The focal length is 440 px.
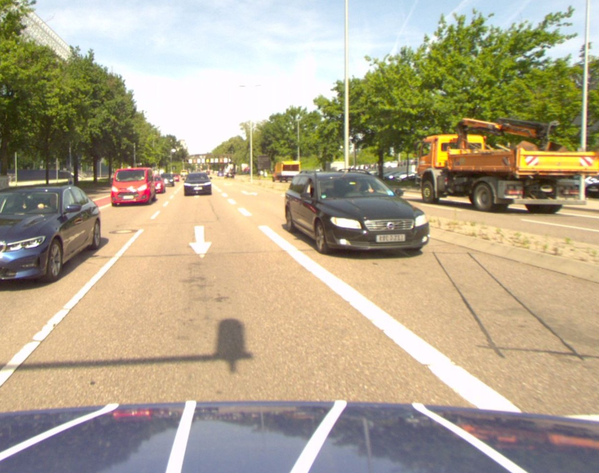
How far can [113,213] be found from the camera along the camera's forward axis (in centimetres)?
1779

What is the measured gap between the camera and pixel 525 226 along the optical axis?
47.7ft

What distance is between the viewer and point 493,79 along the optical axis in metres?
30.0

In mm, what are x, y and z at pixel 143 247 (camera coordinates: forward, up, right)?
(9828, -282, -3647)

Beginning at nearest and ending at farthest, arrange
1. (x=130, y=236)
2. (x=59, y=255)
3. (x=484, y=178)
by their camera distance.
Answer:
(x=59, y=255), (x=130, y=236), (x=484, y=178)

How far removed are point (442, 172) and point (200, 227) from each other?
456 inches

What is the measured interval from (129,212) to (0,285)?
44.4 ft

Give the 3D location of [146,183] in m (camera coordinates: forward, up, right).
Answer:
(20.81, 2.58, -7.71)

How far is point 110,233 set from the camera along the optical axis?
12070 mm

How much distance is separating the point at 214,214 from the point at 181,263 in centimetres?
908

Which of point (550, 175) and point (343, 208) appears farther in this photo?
point (550, 175)

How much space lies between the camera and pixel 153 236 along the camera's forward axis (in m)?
11.4

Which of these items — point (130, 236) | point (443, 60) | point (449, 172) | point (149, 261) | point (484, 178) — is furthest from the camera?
point (443, 60)

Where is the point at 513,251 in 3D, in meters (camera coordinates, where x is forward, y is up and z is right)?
(8.78, -0.18, 3.44)

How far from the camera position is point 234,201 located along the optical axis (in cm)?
2358

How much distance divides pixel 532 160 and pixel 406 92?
19049 millimetres

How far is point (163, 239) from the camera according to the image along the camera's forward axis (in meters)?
11.0

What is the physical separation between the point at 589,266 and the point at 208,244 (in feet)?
22.1

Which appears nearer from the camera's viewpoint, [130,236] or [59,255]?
[59,255]

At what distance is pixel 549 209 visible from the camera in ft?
58.1

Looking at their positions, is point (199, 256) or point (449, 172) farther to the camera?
point (449, 172)

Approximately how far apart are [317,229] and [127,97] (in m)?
49.5

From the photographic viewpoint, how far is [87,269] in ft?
24.5
